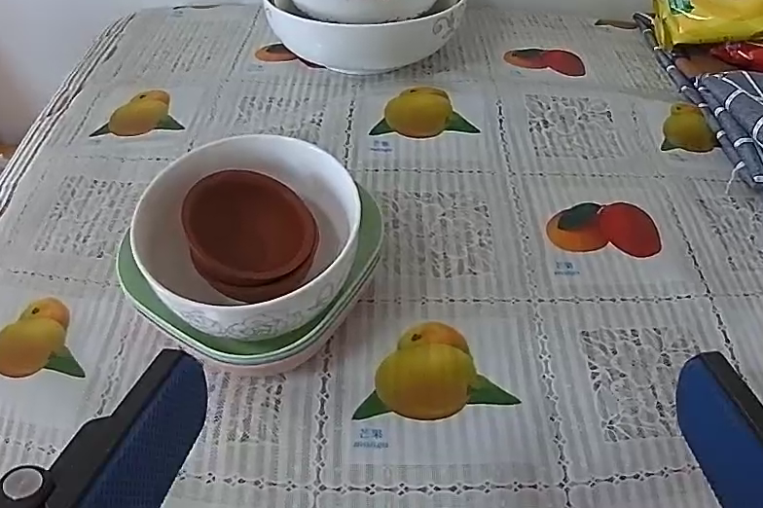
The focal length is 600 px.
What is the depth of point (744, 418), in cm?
8.6
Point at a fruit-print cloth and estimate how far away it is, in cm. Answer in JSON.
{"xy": [453, 488], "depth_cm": 26.5}
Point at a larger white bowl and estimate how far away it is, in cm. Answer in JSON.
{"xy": [367, 35], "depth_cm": 47.8}
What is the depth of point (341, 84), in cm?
52.7
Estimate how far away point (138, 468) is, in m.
0.082
